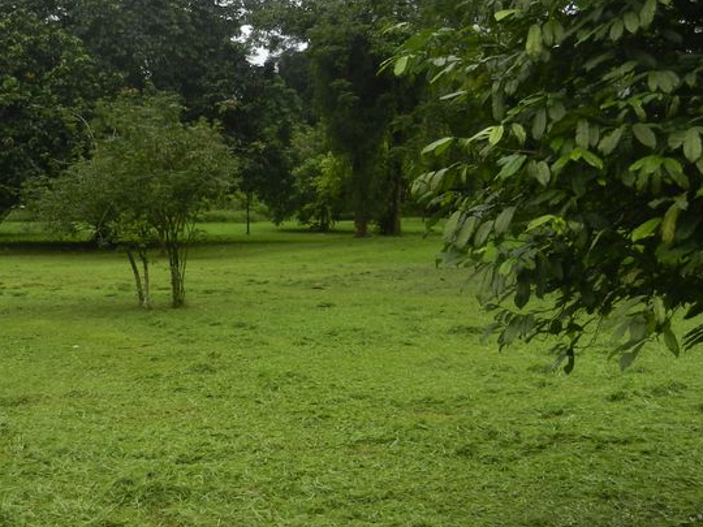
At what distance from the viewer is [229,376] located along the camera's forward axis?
24.1 feet

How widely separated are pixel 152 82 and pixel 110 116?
14723 millimetres

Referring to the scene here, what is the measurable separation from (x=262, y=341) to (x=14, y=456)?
4.44 m

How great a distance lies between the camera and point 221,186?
12045 millimetres

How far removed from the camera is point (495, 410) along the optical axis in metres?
6.29

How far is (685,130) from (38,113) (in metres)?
23.7

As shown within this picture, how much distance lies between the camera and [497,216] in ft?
8.91

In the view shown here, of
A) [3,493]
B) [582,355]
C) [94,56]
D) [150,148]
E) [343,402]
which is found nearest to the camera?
[3,493]

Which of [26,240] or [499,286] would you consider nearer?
[499,286]

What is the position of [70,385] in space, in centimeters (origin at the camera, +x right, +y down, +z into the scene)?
(-215, 94, 696)

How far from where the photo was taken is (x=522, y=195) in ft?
9.34

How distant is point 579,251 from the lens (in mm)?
2785

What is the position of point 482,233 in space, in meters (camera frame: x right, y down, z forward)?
(0.37, -0.09, 2.64)

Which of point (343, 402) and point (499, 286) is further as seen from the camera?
point (343, 402)

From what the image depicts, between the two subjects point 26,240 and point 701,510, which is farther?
point 26,240

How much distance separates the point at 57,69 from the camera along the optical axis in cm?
2449

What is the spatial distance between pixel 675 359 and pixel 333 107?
17766 mm

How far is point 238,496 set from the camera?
14.2 feet

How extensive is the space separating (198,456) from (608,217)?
9.76ft

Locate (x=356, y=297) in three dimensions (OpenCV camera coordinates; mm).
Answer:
(53, 486, 13603)

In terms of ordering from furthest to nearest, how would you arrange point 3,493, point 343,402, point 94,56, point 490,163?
1. point 94,56
2. point 343,402
3. point 3,493
4. point 490,163

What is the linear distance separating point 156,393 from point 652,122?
4.89 m

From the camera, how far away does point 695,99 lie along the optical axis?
2649 millimetres
